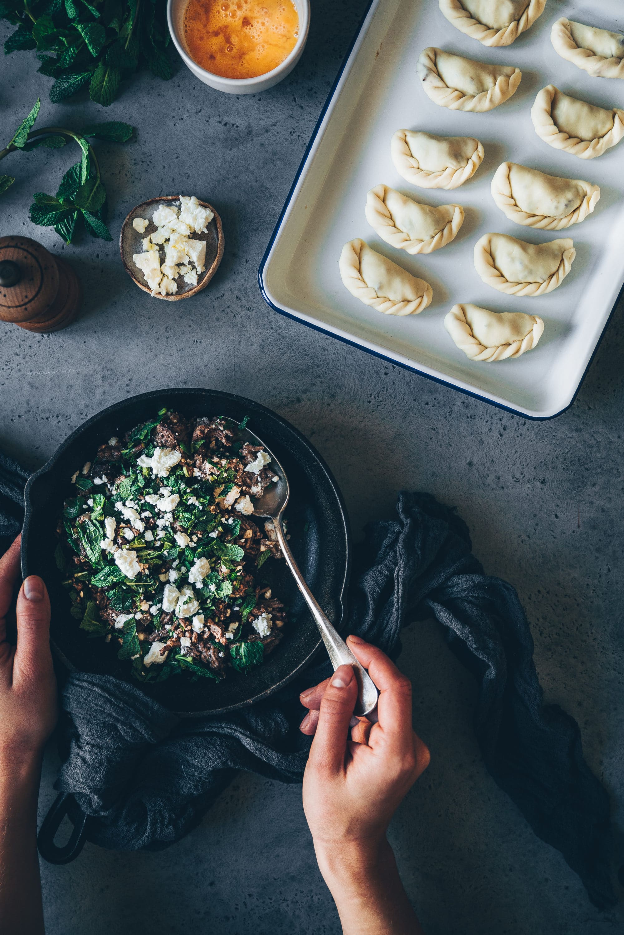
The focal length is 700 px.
Width-wise, the cast iron skillet at (305,543) comes in at 27 centimeters.
The longest visible dimension of the silver spoon at (327,631) is 25 centimeters.
The physical length of the uncooked dumpling at (542,197) comes to roughly 8 centimeters.
The 3D distance between the small ceramic dish at (137,246) and the uncooked dumpling at (542,197) comes to 33 centimeters.
The length of the raw empanada at (465,80) is about 8 centimeters.
Width-wise, the small ceramic dish at (137,246) comes in at 9 centimeters.
The picture puts the small ceramic dish at (137,246) at a depth of 59 centimeters.
